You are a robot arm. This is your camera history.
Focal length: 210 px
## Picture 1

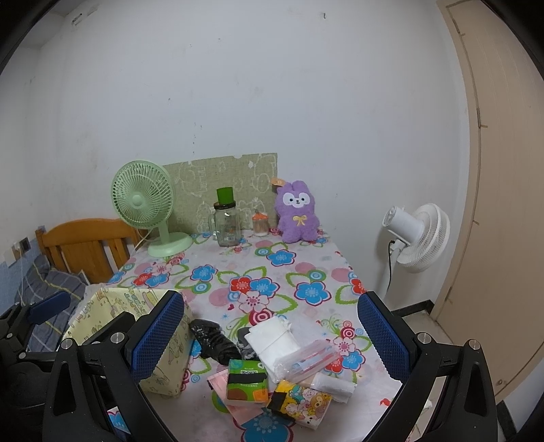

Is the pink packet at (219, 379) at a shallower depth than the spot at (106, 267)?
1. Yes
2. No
1. Yes
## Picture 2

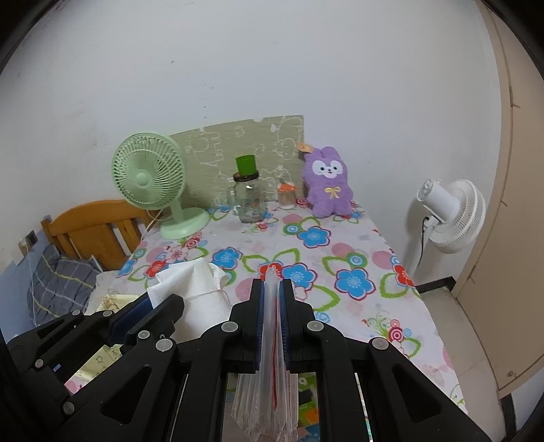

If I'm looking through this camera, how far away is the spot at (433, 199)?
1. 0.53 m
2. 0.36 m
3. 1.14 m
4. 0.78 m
1. 0.53 m
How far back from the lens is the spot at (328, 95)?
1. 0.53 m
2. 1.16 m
1. 0.53 m
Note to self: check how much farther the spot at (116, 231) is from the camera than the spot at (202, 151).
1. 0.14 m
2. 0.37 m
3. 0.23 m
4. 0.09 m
1. 0.14 m
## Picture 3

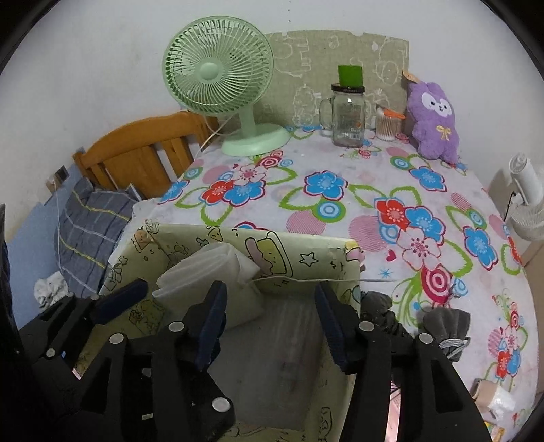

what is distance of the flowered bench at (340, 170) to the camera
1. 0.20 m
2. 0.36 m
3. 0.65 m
2. 0.36 m
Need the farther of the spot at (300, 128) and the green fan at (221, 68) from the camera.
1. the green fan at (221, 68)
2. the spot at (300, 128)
2. the spot at (300, 128)
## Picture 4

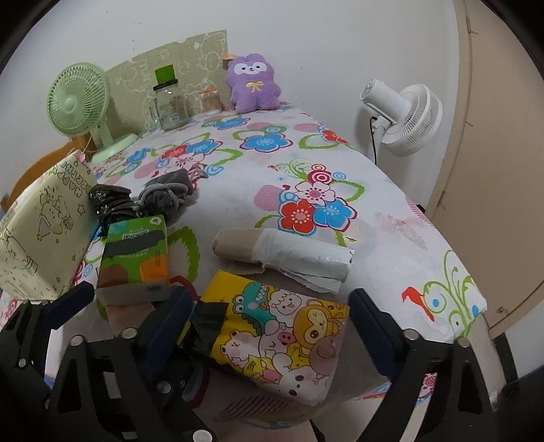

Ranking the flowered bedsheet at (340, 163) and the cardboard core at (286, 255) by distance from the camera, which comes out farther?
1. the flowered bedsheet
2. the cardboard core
1. the flowered bedsheet
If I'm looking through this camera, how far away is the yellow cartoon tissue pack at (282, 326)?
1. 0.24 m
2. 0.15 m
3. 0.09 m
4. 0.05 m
3. 0.09 m
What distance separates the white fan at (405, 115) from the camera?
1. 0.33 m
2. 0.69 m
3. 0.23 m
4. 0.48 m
4. 0.48 m
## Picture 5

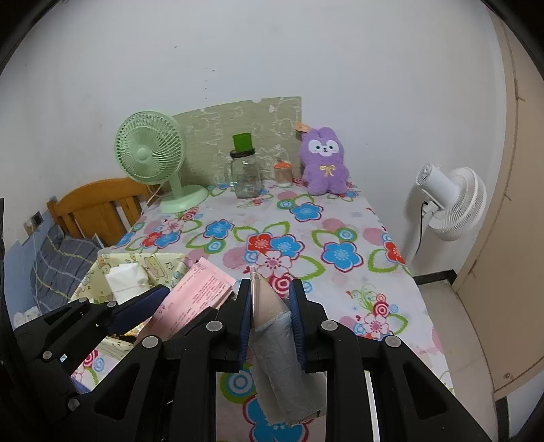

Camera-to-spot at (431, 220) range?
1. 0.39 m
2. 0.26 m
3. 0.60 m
3. 0.60 m
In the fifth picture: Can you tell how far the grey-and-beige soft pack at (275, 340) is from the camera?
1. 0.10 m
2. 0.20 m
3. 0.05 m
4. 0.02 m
1. 0.10 m
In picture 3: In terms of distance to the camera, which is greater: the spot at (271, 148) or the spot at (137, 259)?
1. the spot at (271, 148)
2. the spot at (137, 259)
1. the spot at (271, 148)
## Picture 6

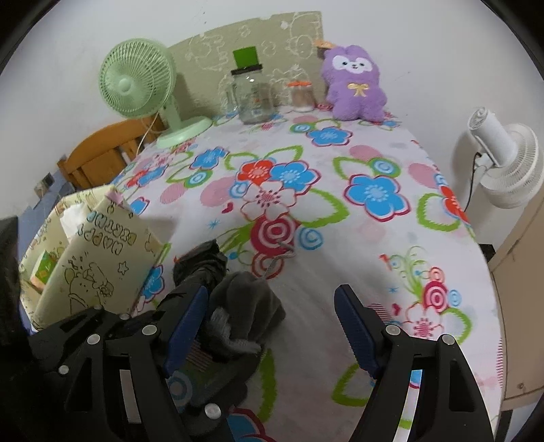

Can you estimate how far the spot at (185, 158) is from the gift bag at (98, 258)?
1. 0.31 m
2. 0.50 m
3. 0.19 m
1. 0.31 m
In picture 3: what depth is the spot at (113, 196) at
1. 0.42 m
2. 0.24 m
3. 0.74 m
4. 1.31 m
3. 0.74 m
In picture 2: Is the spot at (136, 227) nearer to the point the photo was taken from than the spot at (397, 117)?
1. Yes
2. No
2. No
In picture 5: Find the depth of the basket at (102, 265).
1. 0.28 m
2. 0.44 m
1. 0.28 m
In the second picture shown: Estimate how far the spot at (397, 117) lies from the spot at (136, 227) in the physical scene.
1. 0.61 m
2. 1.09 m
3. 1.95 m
2. 1.09 m
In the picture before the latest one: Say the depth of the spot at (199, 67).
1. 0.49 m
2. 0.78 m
1. 0.49 m
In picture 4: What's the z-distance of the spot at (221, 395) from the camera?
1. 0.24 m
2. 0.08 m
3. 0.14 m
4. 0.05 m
2. 0.08 m
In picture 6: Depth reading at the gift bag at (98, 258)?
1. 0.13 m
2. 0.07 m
1. 0.13 m
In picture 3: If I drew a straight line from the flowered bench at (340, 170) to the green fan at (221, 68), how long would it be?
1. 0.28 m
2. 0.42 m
1. 0.28 m
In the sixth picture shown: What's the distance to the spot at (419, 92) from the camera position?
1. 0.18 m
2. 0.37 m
2. 0.37 m
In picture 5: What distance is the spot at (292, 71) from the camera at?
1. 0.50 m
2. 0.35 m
1. 0.50 m
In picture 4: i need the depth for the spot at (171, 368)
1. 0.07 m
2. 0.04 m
1. 0.07 m
